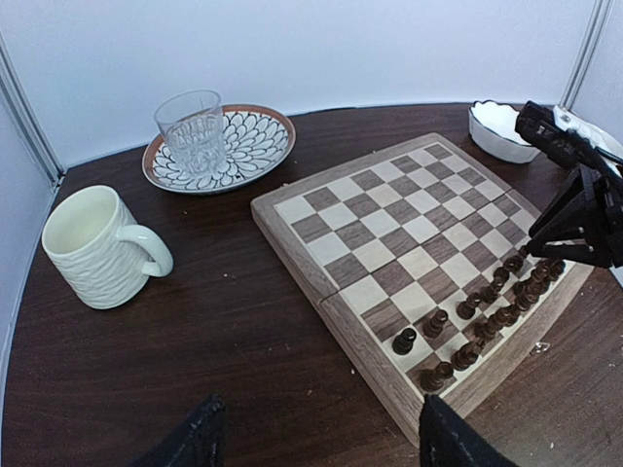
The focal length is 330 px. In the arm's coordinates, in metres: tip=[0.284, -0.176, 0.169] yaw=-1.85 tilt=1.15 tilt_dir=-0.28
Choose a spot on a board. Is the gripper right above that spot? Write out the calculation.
Board: at (387, 235)
Spot straight below the gripper: (321, 453)
Offset right in the image: about 0.062 m
Offset up in the image: about 0.190 m
Image right, in the arm's axes = (cos(yaw), sin(yaw)) = (cos(-1.85), sin(-1.85)) = (-0.276, -0.961)
Image up, in the arm's axes = (-sin(yaw), cos(yaw)) = (0.961, -0.276)
Move = offset right * image right + offset up * image up = 0.062 * (-0.276, -0.961) + 0.190 * (0.961, -0.276) = (0.165, -0.112) m
New position = tip + move = (0.284, -0.176) + (0.165, -0.112) = (0.449, -0.288) m
Length of the move = sqrt(0.165^2 + (-0.112)^2) = 0.199 m
Lined up (within 0.02 m)? 0.199 >= 0.02, so no
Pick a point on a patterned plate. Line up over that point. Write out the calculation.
Patterned plate: at (260, 135)
Spot straight below the gripper: (321, 453)
Offset right in the image: about -0.092 m
Offset up in the image: about 0.390 m
Image right, in the arm's axes = (cos(yaw), sin(yaw)) = (cos(-1.85), sin(-1.85)) = (-0.276, -0.961)
Image up, in the arm's axes = (-sin(yaw), cos(yaw)) = (0.961, -0.276)
Move = offset right * image right + offset up * image up = -0.092 * (-0.276, -0.961) + 0.390 * (0.961, -0.276) = (0.400, -0.019) m
New position = tip + move = (0.284, -0.176) + (0.400, -0.019) = (0.684, -0.195) m
Length of the move = sqrt(0.400^2 + (-0.019)^2) = 0.400 m
Lined up already (within 0.02 m)? 0.400 >= 0.02, so no
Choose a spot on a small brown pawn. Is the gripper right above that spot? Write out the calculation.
Small brown pawn: at (433, 326)
Spot straight below the gripper: (321, 453)
Offset right in the image: about 0.086 m
Offset up in the image: about 0.088 m
Image right, in the arm's axes = (cos(yaw), sin(yaw)) = (cos(-1.85), sin(-1.85)) = (-0.276, -0.961)
Image up, in the arm's axes = (-sin(yaw), cos(yaw)) = (0.961, -0.276)
Move = offset right * image right + offset up * image up = 0.086 * (-0.276, -0.961) + 0.088 * (0.961, -0.276) = (0.061, -0.107) m
New position = tip + move = (0.284, -0.176) + (0.061, -0.107) = (0.345, -0.283) m
Length of the move = sqrt(0.061^2 + (-0.107)^2) = 0.123 m
Lined up (within 0.02 m)? 0.123 >= 0.02, so no
